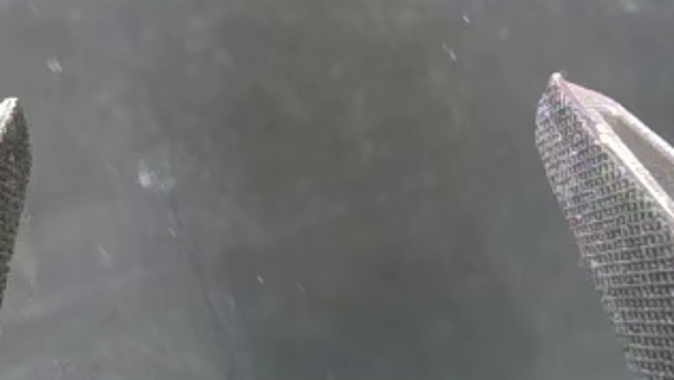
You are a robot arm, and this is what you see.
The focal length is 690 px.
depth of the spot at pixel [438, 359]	36 centimeters
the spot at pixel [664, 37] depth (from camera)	42 centimeters
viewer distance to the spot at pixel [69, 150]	35 centimeters
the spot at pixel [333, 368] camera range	35 centimeters
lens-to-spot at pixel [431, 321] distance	37 centimeters
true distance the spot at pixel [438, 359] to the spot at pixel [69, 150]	22 centimeters
